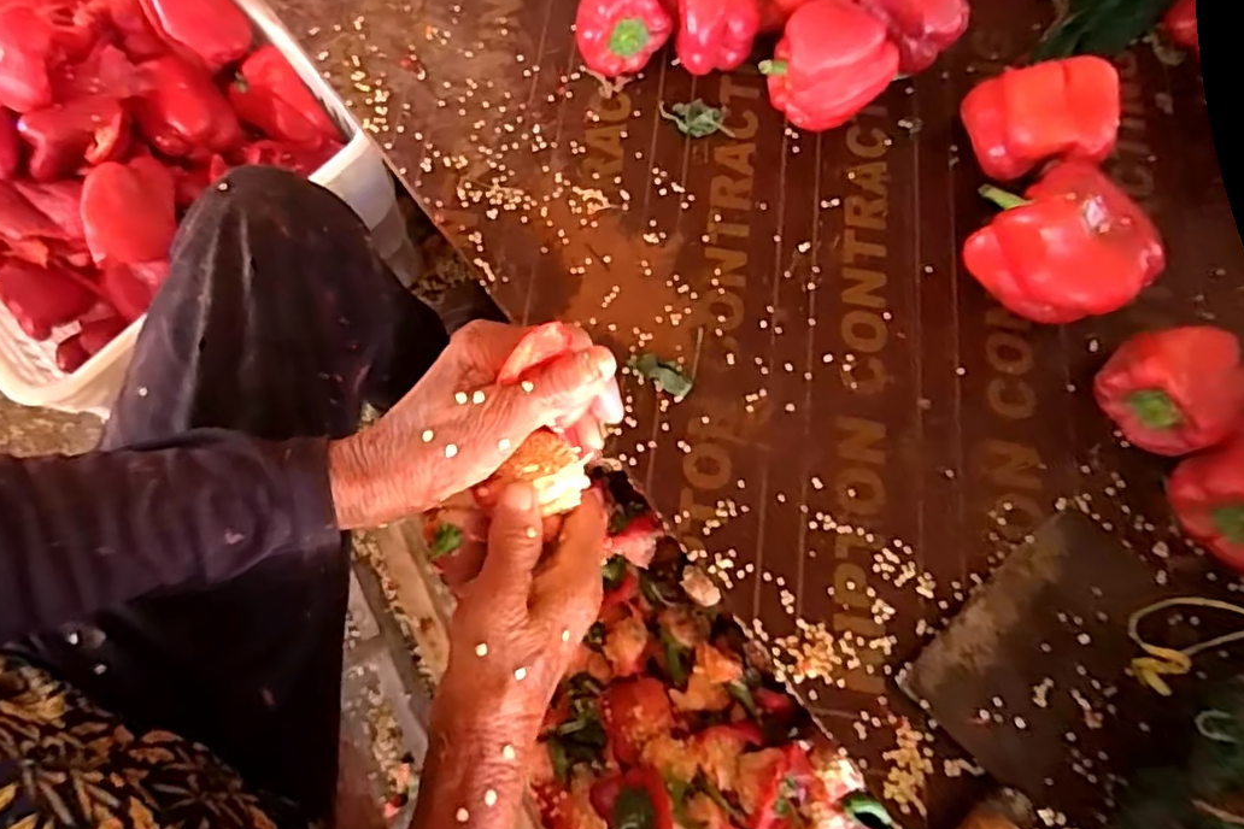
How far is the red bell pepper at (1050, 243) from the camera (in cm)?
44.8
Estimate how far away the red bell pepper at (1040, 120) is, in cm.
48.4
